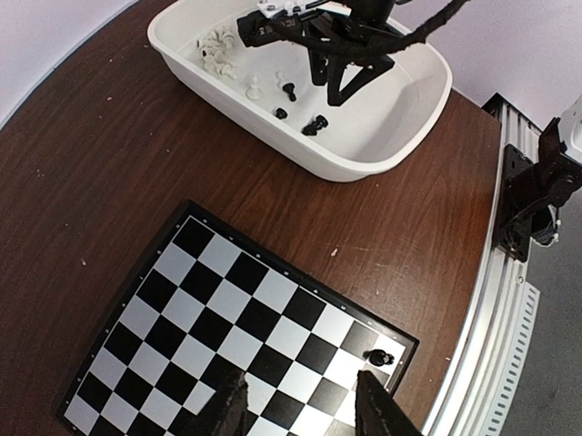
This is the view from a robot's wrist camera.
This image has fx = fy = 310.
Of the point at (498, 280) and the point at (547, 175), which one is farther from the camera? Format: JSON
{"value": "point at (498, 280)"}
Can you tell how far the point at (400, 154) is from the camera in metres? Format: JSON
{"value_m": 0.276}
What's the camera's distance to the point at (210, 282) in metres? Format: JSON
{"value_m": 0.275}
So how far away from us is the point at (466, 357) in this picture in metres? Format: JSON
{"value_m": 0.305}
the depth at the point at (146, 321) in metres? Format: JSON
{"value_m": 0.253}
